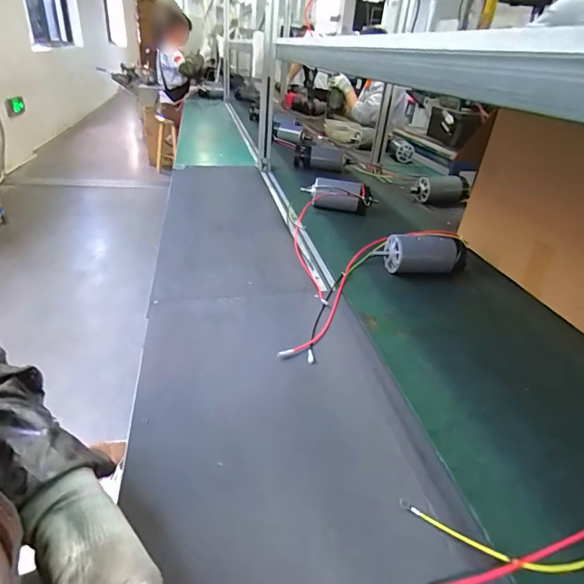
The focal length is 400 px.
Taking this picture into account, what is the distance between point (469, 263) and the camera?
0.874 meters

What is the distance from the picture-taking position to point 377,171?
151.3 cm

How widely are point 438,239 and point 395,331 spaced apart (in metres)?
0.281

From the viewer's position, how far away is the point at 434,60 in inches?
17.39

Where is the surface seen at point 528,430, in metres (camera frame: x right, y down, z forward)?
(0.303, 0.177, 0.514)

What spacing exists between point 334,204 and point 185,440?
2.733 ft

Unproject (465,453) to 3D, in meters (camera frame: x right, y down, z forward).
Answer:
(0.203, 0.189, 0.468)

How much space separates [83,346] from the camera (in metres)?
2.258

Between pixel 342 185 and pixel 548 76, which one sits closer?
pixel 548 76

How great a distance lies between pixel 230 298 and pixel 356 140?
1.447m

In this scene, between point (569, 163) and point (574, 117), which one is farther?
point (569, 163)

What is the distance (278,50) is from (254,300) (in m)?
0.957

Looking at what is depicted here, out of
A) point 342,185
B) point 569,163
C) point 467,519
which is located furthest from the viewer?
point 342,185

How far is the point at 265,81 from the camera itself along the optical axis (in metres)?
1.390

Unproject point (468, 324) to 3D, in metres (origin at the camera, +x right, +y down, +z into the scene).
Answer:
(0.310, 0.057, 0.704)

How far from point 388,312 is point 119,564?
56.9 cm

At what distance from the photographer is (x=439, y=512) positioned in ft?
1.309

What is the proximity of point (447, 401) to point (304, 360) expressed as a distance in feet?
0.652

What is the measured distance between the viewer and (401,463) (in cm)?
44.2

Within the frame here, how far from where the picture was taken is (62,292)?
94.49 inches

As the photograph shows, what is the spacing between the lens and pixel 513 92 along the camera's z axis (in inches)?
12.87

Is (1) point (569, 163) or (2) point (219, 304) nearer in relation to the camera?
(2) point (219, 304)

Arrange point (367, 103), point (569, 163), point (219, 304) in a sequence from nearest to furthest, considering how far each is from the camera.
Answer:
point (219, 304)
point (569, 163)
point (367, 103)
